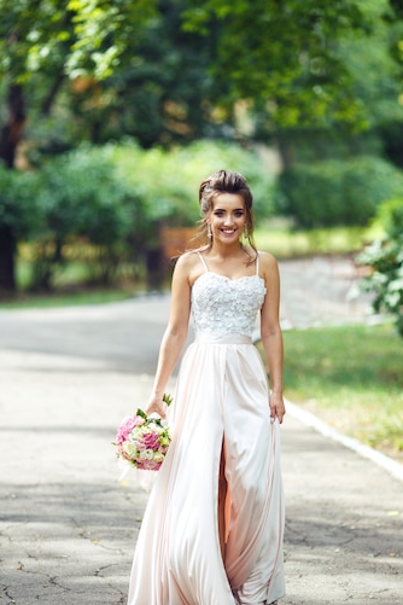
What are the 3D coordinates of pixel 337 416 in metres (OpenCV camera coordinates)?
(1.23, 1.03, 10.71)

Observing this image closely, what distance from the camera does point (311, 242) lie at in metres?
37.0

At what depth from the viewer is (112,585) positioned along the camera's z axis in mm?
5880

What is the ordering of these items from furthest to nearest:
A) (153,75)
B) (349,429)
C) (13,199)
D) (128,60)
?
(153,75) → (13,199) → (128,60) → (349,429)

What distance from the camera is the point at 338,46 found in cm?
3792

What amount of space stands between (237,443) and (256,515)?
1.10 ft

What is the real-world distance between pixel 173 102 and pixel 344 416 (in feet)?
84.5

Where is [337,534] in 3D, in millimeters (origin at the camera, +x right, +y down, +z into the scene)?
(799, 1364, 6982)

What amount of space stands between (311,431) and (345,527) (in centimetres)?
310

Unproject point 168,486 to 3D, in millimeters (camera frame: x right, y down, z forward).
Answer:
(-153, 843, 5439)

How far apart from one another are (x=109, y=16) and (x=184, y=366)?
9727mm

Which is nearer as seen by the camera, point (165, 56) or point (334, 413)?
point (334, 413)

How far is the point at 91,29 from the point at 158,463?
10078mm

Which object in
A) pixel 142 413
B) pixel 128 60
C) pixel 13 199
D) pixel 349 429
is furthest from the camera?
pixel 13 199

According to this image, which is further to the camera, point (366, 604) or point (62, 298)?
point (62, 298)

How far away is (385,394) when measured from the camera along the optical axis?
1144cm

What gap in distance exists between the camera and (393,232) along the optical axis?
1267cm

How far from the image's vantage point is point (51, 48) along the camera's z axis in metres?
14.9

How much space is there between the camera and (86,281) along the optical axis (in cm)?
2743

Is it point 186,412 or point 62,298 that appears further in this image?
point 62,298

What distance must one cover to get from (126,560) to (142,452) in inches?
48.9

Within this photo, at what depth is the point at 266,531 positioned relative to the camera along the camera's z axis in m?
5.41

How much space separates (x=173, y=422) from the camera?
5548 mm
